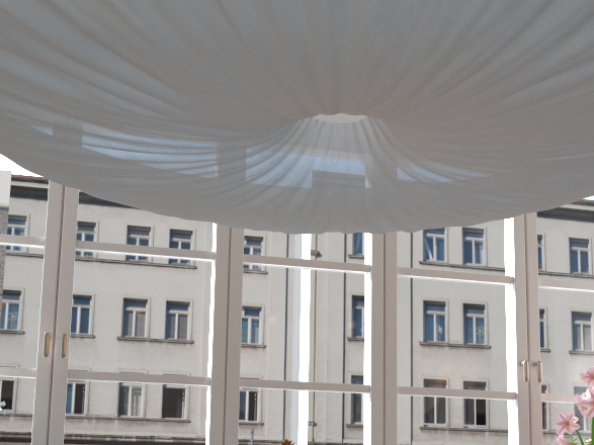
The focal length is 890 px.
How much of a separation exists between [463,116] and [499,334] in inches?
2089

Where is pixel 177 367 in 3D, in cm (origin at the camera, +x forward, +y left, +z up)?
(5778, 781, -945)

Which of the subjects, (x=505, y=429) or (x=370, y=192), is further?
(x=505, y=429)

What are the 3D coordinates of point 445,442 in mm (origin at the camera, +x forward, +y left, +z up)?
(51414, -8753, -12874)

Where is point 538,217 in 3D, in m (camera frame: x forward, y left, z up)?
(53.82, -14.42, 0.24)

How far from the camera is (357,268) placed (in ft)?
12.8

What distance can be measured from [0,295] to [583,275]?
3651cm

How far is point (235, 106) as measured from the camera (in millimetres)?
1239

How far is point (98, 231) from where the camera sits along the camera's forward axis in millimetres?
60182

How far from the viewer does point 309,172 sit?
5.08ft

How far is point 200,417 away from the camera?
56.7m

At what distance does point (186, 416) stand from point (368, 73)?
57541mm

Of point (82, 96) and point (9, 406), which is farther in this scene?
point (9, 406)

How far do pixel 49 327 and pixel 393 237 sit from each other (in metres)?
1.52

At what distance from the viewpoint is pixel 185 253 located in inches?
147

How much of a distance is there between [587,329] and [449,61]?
53223 millimetres

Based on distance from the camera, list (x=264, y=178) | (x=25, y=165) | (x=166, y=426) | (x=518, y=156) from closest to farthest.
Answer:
(x=518, y=156) < (x=264, y=178) < (x=25, y=165) < (x=166, y=426)

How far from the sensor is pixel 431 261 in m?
54.7

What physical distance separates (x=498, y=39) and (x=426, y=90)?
13 centimetres

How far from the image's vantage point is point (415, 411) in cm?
5244

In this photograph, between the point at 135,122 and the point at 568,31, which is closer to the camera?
the point at 568,31

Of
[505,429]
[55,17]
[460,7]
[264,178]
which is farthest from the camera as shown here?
[505,429]

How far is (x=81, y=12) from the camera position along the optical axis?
107 centimetres
